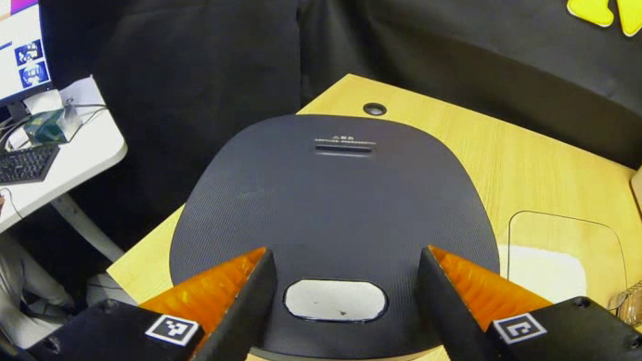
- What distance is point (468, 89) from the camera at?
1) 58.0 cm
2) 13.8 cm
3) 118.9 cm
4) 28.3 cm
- 1)
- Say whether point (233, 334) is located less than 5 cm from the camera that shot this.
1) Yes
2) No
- 2)
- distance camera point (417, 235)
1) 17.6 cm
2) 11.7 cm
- 1)
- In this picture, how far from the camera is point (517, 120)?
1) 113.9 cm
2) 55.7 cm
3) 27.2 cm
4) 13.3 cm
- 2)
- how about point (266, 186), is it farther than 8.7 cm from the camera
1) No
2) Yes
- 2)
